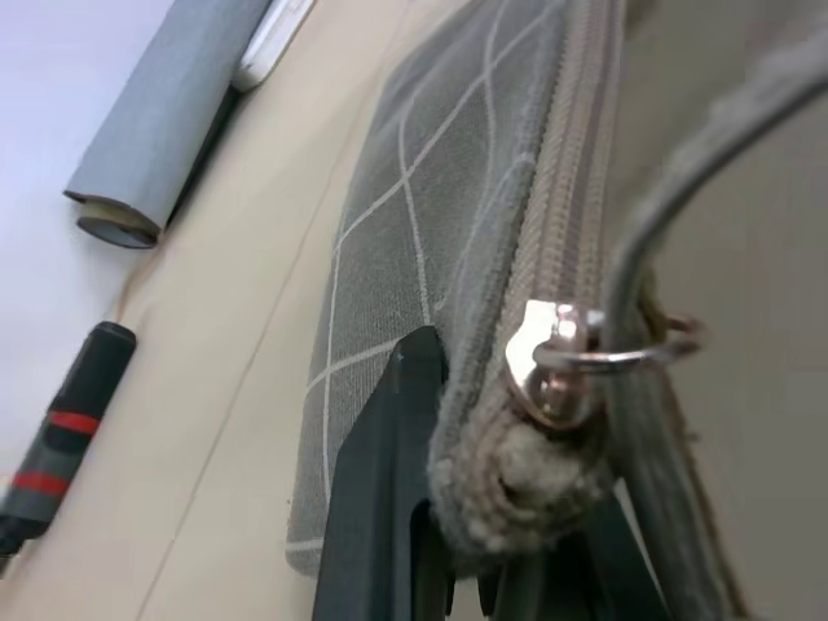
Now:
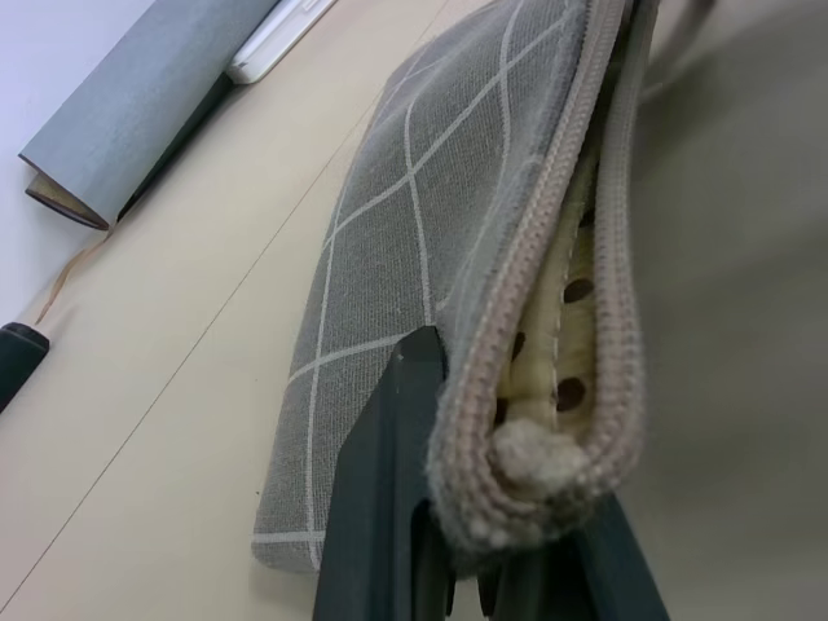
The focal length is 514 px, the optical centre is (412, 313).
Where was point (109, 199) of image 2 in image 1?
[158, 204]
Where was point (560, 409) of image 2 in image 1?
on the gripper
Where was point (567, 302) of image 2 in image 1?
moved
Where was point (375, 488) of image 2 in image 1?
on the gripper
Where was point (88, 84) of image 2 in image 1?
[116, 109]
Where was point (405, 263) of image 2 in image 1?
moved
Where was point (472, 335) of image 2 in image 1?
moved
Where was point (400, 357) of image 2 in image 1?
on the gripper
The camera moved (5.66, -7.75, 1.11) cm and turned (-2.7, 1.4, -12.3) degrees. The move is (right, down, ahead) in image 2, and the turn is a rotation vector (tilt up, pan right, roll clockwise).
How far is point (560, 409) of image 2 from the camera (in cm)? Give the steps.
Match in image 1: it moves with the camera, so can't triangulate
Depth ≈ 6.0 cm
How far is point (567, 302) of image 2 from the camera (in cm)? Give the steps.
Match in image 1: it moved, so can't triangulate
Depth ≈ 6.4 cm
